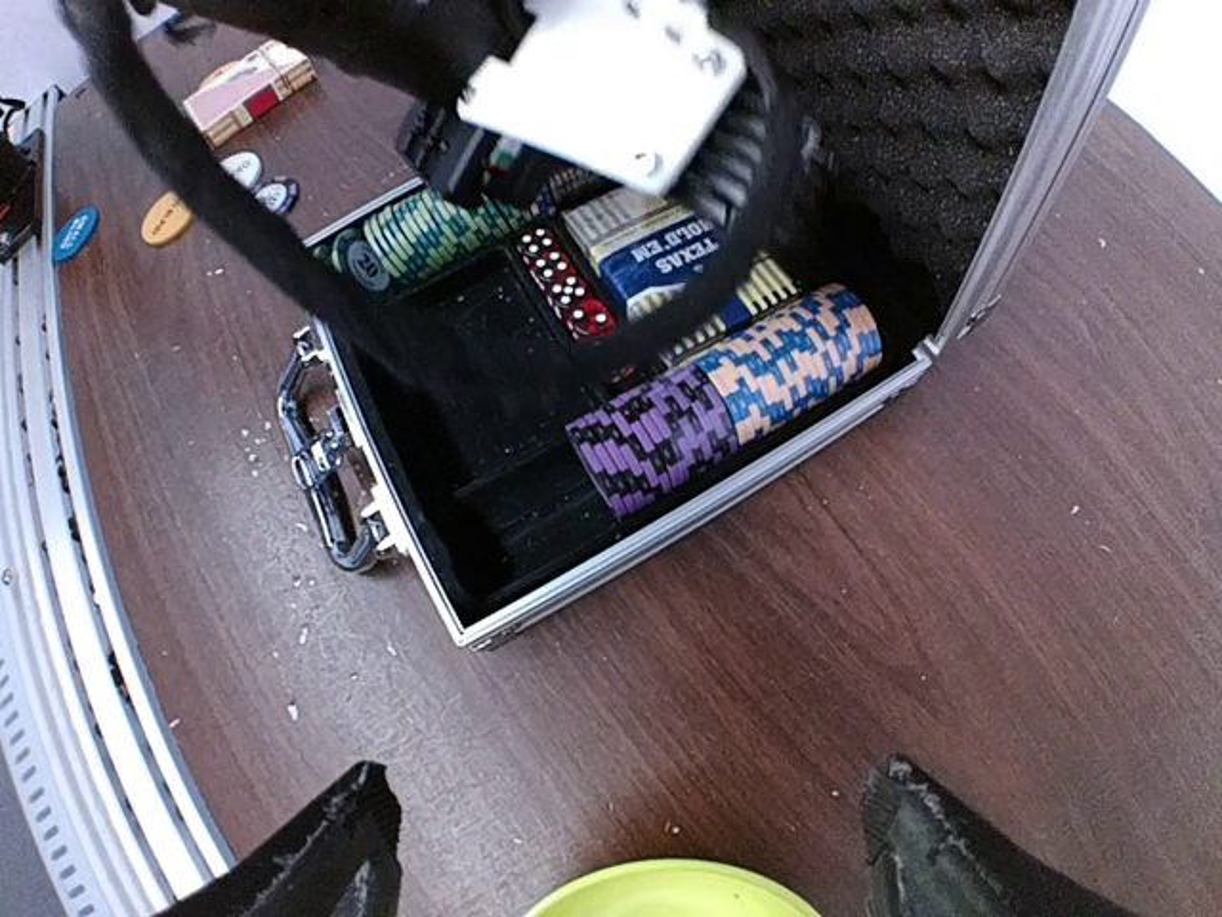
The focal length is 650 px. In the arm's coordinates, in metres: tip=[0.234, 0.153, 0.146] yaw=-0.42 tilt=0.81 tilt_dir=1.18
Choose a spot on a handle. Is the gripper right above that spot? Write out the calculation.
Handle: at (316, 449)
Where the gripper would land: (643, 752)
Gap right in the image ≈ -0.134 m
Gap up in the image ≈ 0.116 m
Image right, in the arm's axes = (cos(yaw), sin(yaw)) = (cos(-0.42), sin(-0.42)) = (0.913, -0.408)
Image up, in the arm's axes = (-sin(yaw), cos(yaw)) = (0.408, 0.913)
Move = gap right × image right + gap up × image up = -0.134 × (0.913, -0.408) + 0.116 × (0.408, 0.913) = (-0.075, 0.161) m
Goal = tip + move = (0.234, 0.153) + (-0.075, 0.161) = (0.159, 0.314) m
Distance to move = √((-0.075)² + 0.161²) = 0.178 m
Lined up (within 0.02 m)? 0.178 ≥ 0.02, so no
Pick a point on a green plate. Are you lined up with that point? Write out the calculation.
Green plate: at (652, 887)
Where the gripper would land: (643, 752)
Gap right in the image ≈ 0.002 m
Gap up in the image ≈ -0.049 m
Image right, in the arm's axes = (cos(yaw), sin(yaw)) = (cos(-0.42), sin(-0.42)) = (0.913, -0.408)
Image up, in the arm's axes = (-sin(yaw), cos(yaw)) = (0.408, 0.913)
Move = gap right × image right + gap up × image up = 0.002 × (0.913, -0.408) + (-0.049) × (0.408, 0.913) = (-0.018, -0.046) m
Goal = tip + move = (0.234, 0.153) + (-0.018, -0.046) = (0.216, 0.107) m
Distance to move = √((-0.018)² + (-0.046)²) = 0.049 m
Lined up (within 0.02 m)? 0.049 ≥ 0.02, so no
